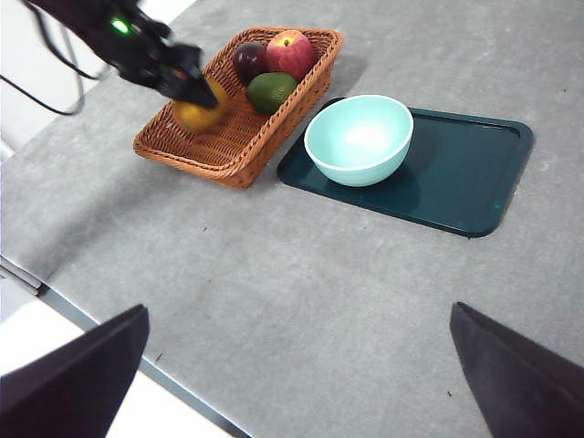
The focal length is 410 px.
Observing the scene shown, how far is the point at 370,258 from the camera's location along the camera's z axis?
417 millimetres

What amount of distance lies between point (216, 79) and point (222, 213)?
0.233 metres

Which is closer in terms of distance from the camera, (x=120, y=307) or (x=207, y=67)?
(x=120, y=307)

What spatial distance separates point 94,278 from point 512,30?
64.5 centimetres

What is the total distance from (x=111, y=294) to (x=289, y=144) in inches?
11.40

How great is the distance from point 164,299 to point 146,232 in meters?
0.114

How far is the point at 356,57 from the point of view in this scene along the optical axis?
25.21 inches

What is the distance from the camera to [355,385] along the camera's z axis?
0.346 meters

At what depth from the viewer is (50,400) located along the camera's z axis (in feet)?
0.269

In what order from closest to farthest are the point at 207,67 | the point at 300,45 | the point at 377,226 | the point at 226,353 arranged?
the point at 226,353 < the point at 377,226 < the point at 300,45 < the point at 207,67

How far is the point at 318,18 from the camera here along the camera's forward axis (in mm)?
747

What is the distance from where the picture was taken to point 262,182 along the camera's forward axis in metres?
0.528

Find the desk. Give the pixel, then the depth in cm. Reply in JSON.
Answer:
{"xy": [319, 301], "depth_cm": 40.2}

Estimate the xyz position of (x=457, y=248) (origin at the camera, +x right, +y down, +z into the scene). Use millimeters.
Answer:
(153, 30, 398)

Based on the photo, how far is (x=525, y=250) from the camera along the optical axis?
0.378 m

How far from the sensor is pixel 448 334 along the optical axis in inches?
13.83

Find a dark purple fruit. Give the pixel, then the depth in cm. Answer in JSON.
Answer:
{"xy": [247, 58], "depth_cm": 59.6}

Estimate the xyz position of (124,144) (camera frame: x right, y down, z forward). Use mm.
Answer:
(-282, -118, 667)

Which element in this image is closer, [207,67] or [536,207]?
[536,207]
